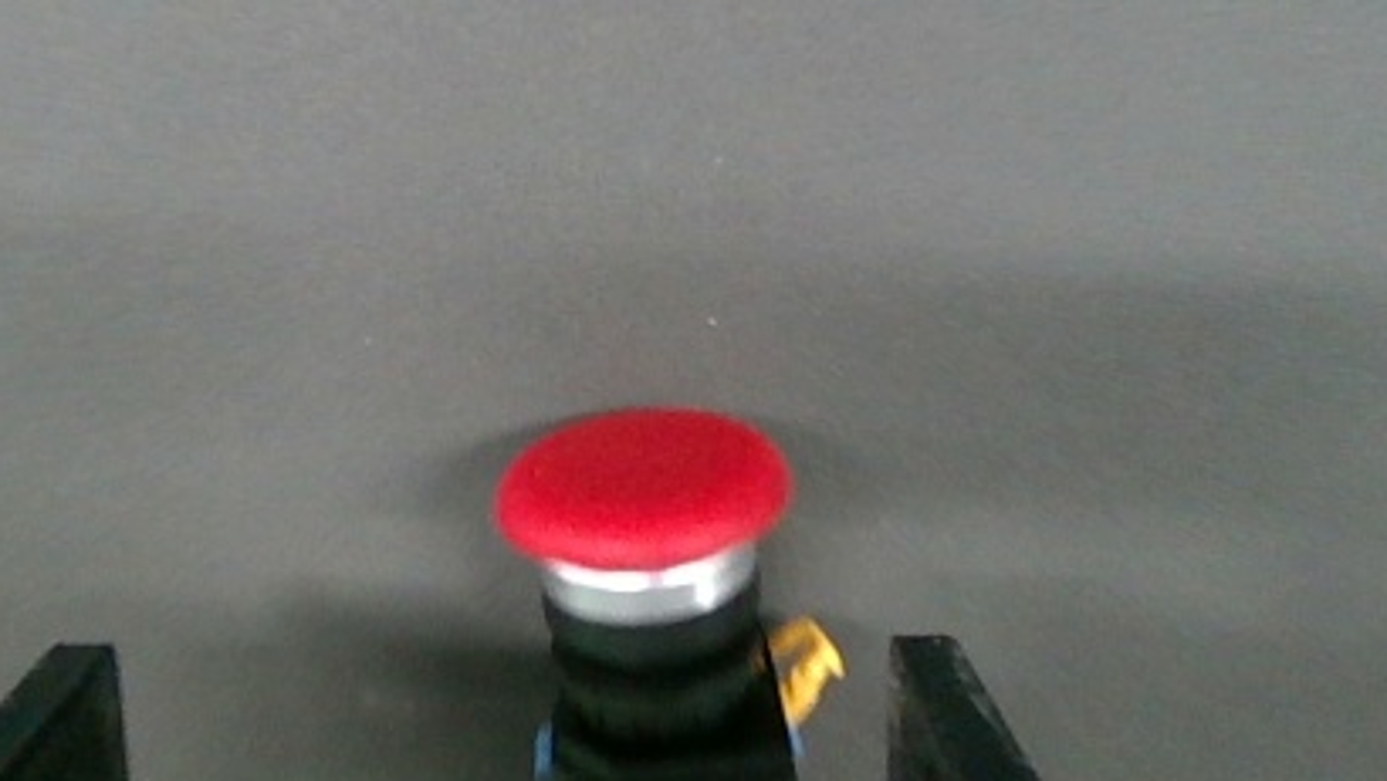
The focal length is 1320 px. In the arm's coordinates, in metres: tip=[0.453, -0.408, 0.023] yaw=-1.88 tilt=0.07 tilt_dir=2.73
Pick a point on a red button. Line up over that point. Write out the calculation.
Red button: at (647, 664)
Where the gripper would land: (522, 632)
Error right in the image ≈ 0.017 m
Error up in the image ≈ 0.005 m (measured parallel to the ground, though from here the point appears below the landing spot)
Image right, in the arm's axes = (cos(yaw), sin(yaw)) = (cos(-1.88), sin(-1.88)) = (-0.304, -0.953)
Image up, in the arm's axes = (-sin(yaw), cos(yaw)) = (0.953, -0.304)
Move = error right × image right + error up × image up = 0.017 × (-0.304, -0.953) + 0.005 × (0.953, -0.304) = (0.000, -0.018) m
Target = tip + move = (0.453, -0.408) + (0.000, -0.018) = (0.453, -0.426) m
Length of the move = √(0.000² + (-0.018)²) = 0.018 m
Lined up before moving (within 0.02 m)? 0.018 < 0.02, so yes
